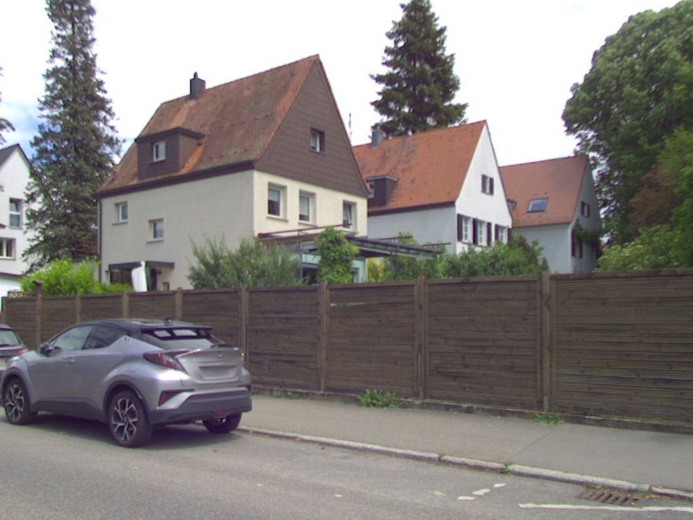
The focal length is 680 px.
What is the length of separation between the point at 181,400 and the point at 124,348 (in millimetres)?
1060

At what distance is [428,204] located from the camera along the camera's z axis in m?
35.8

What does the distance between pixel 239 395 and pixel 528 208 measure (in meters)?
42.9

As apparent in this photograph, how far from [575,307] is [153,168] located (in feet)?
71.0

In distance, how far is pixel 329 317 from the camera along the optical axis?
11.5 m

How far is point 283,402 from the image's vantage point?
1153cm

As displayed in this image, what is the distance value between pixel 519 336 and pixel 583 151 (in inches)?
1857

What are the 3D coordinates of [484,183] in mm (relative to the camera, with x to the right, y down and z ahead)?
(7362, -4030, 38318)

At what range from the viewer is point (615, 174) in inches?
2000

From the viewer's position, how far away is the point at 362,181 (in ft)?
98.4

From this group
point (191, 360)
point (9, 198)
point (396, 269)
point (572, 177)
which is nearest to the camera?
point (191, 360)

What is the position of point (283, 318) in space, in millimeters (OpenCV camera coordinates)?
(-1161, 1023, 12099)

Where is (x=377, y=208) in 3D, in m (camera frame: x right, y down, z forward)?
(1.63, -2.68, 37.66)

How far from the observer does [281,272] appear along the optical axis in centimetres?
1717

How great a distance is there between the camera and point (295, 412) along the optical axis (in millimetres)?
10465

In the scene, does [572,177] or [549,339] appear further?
[572,177]

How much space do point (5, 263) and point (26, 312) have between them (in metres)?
25.6

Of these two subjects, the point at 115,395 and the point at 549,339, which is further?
the point at 549,339

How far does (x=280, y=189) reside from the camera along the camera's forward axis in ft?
84.2

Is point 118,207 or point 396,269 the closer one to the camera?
point 118,207

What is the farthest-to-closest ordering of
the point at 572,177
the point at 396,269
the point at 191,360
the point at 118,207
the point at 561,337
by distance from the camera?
the point at 572,177
the point at 396,269
the point at 118,207
the point at 561,337
the point at 191,360

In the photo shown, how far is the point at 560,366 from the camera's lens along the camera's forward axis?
9302 millimetres

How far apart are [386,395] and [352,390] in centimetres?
63
